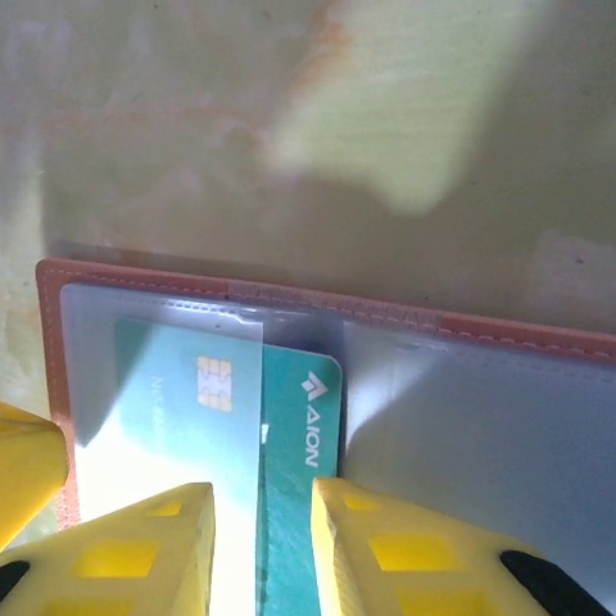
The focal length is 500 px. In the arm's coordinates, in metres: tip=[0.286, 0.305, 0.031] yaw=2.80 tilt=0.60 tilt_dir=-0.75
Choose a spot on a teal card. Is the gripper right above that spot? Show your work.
Teal card: pixel (295, 424)
Where the gripper would land: (293, 475)
Offset right in the image ≈ 0.001 m
Offset up in the image ≈ 0.011 m
Image right, in the arm's axes = (cos(yaw), sin(yaw)) = (cos(2.80), sin(2.80)) = (-0.942, 0.335)
Image up, in the arm's axes = (-sin(yaw), cos(yaw)) = (-0.335, -0.942)
Move = offset right × image right + offset up × image up = 0.001 × (-0.942, 0.335) + 0.011 × (-0.335, -0.942) = (-0.005, -0.010) m
New position = tip + move = (0.286, 0.305) + (-0.005, -0.010) = (0.281, 0.295) m
Length of the move = √((-0.005)² + (-0.010)²) = 0.011 m
Lined up (within 0.02 m)? 0.011 < 0.02, so yes
